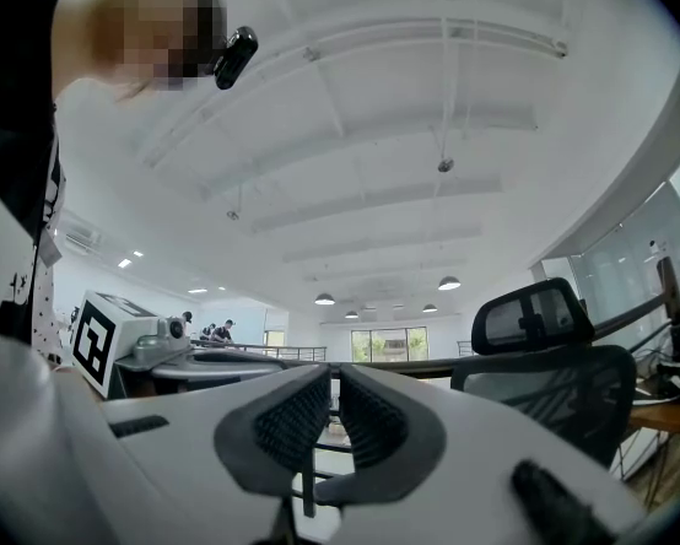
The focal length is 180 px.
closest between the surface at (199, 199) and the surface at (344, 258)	the surface at (199, 199)
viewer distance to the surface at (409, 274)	5.63 m
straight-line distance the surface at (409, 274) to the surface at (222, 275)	5.19 m
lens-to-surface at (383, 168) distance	2.80 m
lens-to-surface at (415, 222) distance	4.05 m
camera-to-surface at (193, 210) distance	2.93 m
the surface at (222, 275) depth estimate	3.65 m
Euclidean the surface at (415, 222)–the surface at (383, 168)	1.71 m
